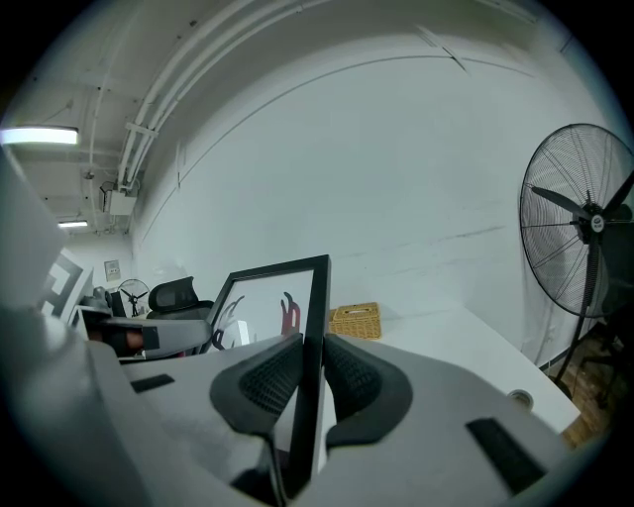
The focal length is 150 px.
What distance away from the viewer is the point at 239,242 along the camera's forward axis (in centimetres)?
83.7

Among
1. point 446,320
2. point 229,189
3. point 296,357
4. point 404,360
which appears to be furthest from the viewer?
point 229,189

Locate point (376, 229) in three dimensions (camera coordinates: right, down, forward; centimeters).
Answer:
(24.0, -11.6, 57.5)

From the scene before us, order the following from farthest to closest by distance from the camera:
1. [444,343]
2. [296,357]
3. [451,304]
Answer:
[451,304] > [444,343] > [296,357]

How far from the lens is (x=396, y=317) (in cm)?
57.9

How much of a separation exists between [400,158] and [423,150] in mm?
112

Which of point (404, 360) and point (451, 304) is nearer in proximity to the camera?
point (404, 360)

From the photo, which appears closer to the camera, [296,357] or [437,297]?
[296,357]

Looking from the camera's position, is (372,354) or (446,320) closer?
(372,354)

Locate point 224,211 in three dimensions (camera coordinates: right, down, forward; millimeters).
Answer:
(-607, -304, 863)

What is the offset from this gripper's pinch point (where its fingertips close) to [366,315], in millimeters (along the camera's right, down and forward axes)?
(184, 156, 405)

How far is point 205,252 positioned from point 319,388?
123.6 cm

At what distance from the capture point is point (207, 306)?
0.646 metres

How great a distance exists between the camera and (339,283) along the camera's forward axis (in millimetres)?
654

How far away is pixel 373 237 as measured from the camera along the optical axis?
58.3 cm

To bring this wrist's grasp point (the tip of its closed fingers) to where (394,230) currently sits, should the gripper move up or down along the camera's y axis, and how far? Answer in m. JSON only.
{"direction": "up", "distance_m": 0.163}

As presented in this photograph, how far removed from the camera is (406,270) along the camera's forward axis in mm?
551

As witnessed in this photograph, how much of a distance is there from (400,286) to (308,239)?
1.476 feet

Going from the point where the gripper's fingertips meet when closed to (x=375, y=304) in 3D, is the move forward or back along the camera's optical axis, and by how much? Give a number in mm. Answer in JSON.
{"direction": "forward", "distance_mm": 468}

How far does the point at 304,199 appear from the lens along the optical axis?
666 millimetres

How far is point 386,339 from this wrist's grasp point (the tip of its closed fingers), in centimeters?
49.8

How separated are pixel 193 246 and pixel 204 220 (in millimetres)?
276

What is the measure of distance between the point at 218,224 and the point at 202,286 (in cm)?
56.2

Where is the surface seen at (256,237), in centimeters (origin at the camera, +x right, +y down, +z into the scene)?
(-33.8, -11.5, 78.7)

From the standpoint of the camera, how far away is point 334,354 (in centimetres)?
9.3

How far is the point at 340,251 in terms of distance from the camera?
0.637 metres

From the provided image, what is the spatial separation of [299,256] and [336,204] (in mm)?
293
